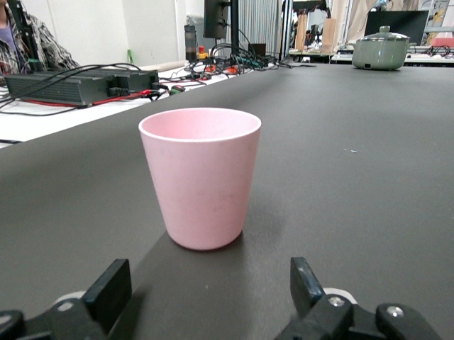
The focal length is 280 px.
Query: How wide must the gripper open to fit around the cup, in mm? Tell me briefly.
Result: 64 millimeters
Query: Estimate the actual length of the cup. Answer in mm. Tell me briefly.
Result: About 100 millimeters.
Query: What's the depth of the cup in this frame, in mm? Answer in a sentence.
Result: The cup sits about 152 millimeters away.
